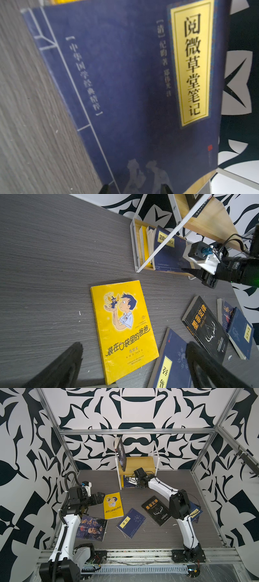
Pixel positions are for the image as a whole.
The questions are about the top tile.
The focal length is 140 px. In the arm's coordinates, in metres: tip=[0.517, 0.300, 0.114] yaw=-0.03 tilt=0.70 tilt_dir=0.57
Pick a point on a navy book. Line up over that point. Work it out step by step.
Navy book: pixel (131, 85)
Where the gripper would land: (119, 175)
Offset right in the image ≈ 0.004 m
Offset up in the image ≈ 0.069 m
Image right, in the arm's axes = (cos(yaw), sin(yaw)) = (cos(-0.03), sin(-0.03)) = (1.000, -0.030)
Image up, in the arm's axes = (-sin(yaw), cos(yaw)) = (0.030, 1.000)
Move = offset right * image right + offset up * image up = 0.004 * (1.000, -0.030) + 0.069 * (0.030, 1.000) = (0.006, 0.069) m
New position = tip + move = (0.517, 0.300) + (0.006, 0.069) = (0.523, 0.369) m
Length of the move = sqrt(0.006^2 + 0.069^2) = 0.069 m
Lined up before moving (within 0.02 m)? 0.069 >= 0.02, so no
